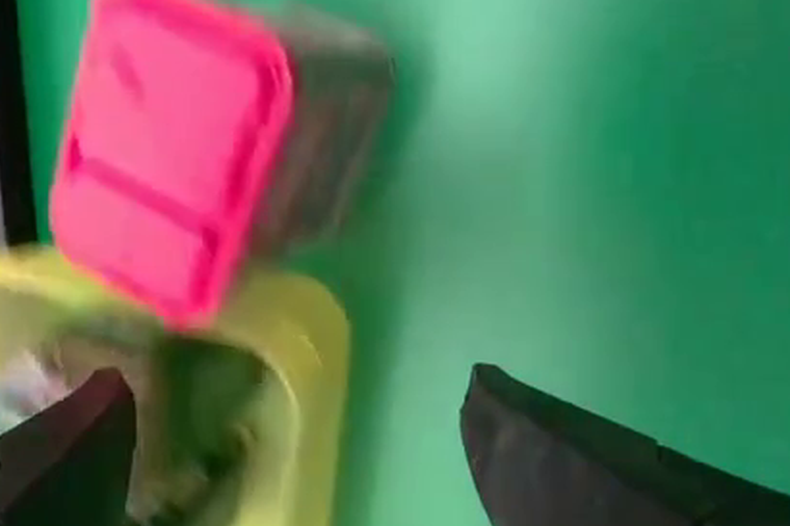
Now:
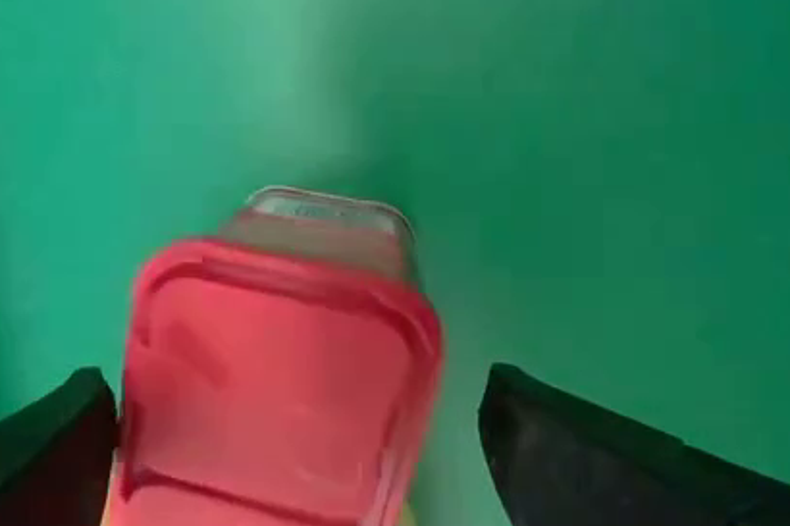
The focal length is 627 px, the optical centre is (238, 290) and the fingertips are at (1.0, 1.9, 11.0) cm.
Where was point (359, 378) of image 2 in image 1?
[227, 107]
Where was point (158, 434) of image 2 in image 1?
[93, 130]
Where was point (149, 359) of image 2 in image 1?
[96, 71]
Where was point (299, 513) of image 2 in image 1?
[177, 210]
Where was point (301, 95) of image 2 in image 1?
out of view
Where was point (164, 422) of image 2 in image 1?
[98, 122]
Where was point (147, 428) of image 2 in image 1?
[87, 123]
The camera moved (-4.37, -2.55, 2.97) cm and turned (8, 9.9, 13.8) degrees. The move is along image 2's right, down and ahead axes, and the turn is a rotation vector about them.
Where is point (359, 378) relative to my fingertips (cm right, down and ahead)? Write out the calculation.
Same point in image 1: (227, 107)
Lens distortion: small
Without the rotation = (227, 107) rotated by (-8, -9.9, -13.8) degrees = (87, 216)
Parallax in x = 87 - 359 = -272 px
Pixels from centre = 87 - 238 = -151 px
Depth = (focal length · move right - pixels from centre · move ahead) / parallax = (627 · (-4.37) - (-151) · 2.97) / (-272) = (-2739.99 - (-448.47)) / (-272) = -2291.52 / (-272) = 8.4 cm
Right of the camera = (x - centre x) · depth / focal length = (359 - 238) · 8.4 / 627 = 1.6 cm
Down from the camera = (y - centre y) · depth / focal length = (378 - 290) · 8.4 / 627 = 1.2 cm
From the fingertips = (right, down, depth) - fingertips = (1.6, 1.2, 8.4) - (1.0, 1.9, 11.0) = (0.6, -0.7, -2.6) cm
If I closed now, would that point be between the fingertips? maybe
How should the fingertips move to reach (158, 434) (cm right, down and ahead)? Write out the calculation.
Same point in image 1: (93, 130)
Lens distortion: small
Without the rotation = (93, 130) rotated by (-8, -9.9, -13.8) degrees = (-47, 267)
Parallax in x = -47 - 158 = -205 px
Pixels from centre = -47 - 238 = -285 px
Depth = (focal length · move right - pixels from centre · move ahead) / parallax = (627 · (-4.37) - (-285) · 2.97) / (-205) = (-2739.99 - (-846.45)) / (-205) = -1893.54 / (-205) = 9.2 cm
Right of the camera = (x - centre x) · depth / focal length = (158 - 238) · 9.2 / 627 = -1.2 cm
Down from the camera = (y - centre y) · depth / focal length = (434 - 290) · 9.2 / 627 = 2.1 cm
From the fingertips = (right, down, depth) - fingertips = (-1.2, 2.1, 9.2) - (1.0, 1.9, 11.0) = (-2.2, 0.2, -1.8) cm
If I closed now, would that point be between the fingertips? maybe
